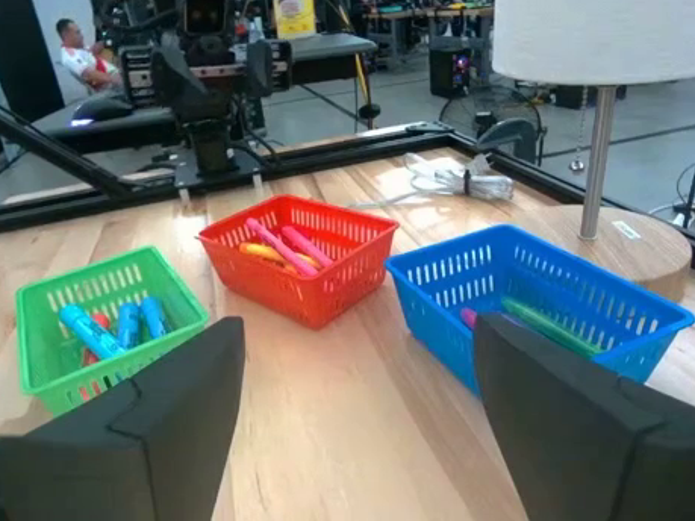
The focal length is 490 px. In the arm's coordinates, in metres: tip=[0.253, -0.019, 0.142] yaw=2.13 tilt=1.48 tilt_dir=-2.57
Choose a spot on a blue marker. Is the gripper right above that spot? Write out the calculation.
Blue marker: pixel (96, 336)
Where the gripper would land: below the image
Error right in the image ≈ -0.191 m
Error up in the image ≈ 0.211 m
Image right, in the arm's axes = (cos(yaw), sin(yaw)) = (cos(2.13), sin(2.13)) = (-0.531, 0.848)
Image up, in the arm's axes = (-sin(yaw), cos(yaw)) = (-0.848, -0.531)
Move = error right × image right + error up × image up = -0.191 × (-0.531, 0.848) + 0.211 × (-0.848, -0.531) = (-0.078, -0.274) m
New position = tip + move = (0.253, -0.019) + (-0.078, -0.274) = (0.175, -0.293) m
Length of the move = √((-0.078)² + (-0.274)²) = 0.285 m
Lined up (within 0.02 m)? 0.285 ≥ 0.02, so no
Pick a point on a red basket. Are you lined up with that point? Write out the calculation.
Red basket: pixel (352, 233)
Where the gripper would land: below the image
Error right in the image ≈ 0.009 m
Error up in the image ≈ 0.324 m
Image right, in the arm's axes = (cos(yaw), sin(yaw)) = (cos(2.13), sin(2.13)) = (-0.531, 0.848)
Image up, in the arm's axes = (-sin(yaw), cos(yaw)) = (-0.848, -0.531)
Move = error right × image right + error up × image up = 0.009 × (-0.531, 0.848) + 0.324 × (-0.848, -0.531) = (-0.280, -0.164) m
New position = tip + move = (0.253, -0.019) + (-0.280, -0.164) = (-0.027, -0.183) m
Length of the move = √((-0.280)² + (-0.164)²) = 0.324 m
Lined up (within 0.02 m)? 0.324 ≥ 0.02, so no
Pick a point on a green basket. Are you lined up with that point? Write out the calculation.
Green basket: pixel (135, 276)
Where the gripper would land: below the image
Error right in the image ≈ -0.184 m
Error up in the image ≈ 0.286 m
Image right, in the arm's axes = (cos(yaw), sin(yaw)) = (cos(2.13), sin(2.13)) = (-0.531, 0.848)
Image up, in the arm's axes = (-sin(yaw), cos(yaw)) = (-0.848, -0.531)
Move = error right × image right + error up × image up = -0.184 × (-0.531, 0.848) + 0.286 × (-0.848, -0.531) = (-0.145, -0.308) m
New position = tip + move = (0.253, -0.019) + (-0.145, -0.308) = (0.108, -0.327) m
Length of the move = √((-0.145)² + (-0.308)²) = 0.340 m
Lined up (within 0.02 m)? 0.340 ≥ 0.02, so no
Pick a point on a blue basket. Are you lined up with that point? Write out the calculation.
Blue basket: pixel (495, 264)
Where the gripper would land: below the image
Error right in the image ≈ 0.118 m
Error up in the image ≈ 0.254 m
Image right, in the arm's axes = (cos(yaw), sin(yaw)) = (cos(2.13), sin(2.13)) = (-0.531, 0.848)
Image up, in the arm's axes = (-sin(yaw), cos(yaw)) = (-0.848, -0.531)
Move = error right × image right + error up × image up = 0.118 × (-0.531, 0.848) + 0.254 × (-0.848, -0.531) = (-0.278, -0.035) m
New position = tip + move = (0.253, -0.019) + (-0.278, -0.035) = (-0.025, -0.054) m
Length of the move = √((-0.278)² + (-0.035)²) = 0.280 m
Lined up (within 0.02 m)? 0.280 ≥ 0.02, so no
